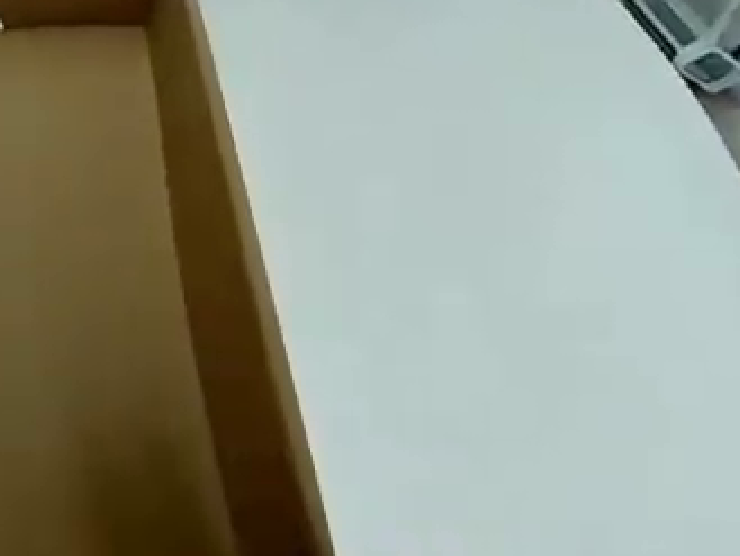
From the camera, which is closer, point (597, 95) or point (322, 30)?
point (322, 30)

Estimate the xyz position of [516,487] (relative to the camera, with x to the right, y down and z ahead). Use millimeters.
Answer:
(68, 88, 189)

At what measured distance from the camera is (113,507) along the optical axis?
0.10 metres

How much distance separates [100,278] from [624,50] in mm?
545

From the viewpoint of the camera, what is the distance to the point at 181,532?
10.1cm

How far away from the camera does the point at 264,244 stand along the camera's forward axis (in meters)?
0.20

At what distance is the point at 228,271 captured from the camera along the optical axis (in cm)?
11.2

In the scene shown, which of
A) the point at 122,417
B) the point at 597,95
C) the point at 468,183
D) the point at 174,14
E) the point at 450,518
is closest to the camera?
the point at 122,417

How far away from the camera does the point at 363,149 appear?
0.781 feet

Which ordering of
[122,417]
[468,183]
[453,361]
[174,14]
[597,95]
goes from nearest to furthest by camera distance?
[122,417] → [174,14] → [453,361] → [468,183] → [597,95]

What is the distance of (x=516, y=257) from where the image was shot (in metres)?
0.24

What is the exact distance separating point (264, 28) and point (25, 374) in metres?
0.25

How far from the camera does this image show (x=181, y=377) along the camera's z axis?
0.12 meters

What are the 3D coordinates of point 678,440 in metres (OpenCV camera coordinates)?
(0.194, 0.083, 0.236)

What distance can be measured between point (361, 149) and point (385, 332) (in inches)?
3.82

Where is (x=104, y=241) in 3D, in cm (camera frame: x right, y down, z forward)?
(-7.7, -1.4, 12.5)

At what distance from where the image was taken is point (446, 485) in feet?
0.59

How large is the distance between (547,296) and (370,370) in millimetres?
109

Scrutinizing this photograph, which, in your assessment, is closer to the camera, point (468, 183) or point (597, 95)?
point (468, 183)

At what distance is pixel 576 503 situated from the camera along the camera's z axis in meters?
0.20

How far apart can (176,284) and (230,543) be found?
0.246ft

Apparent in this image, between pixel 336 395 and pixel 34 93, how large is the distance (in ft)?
0.55
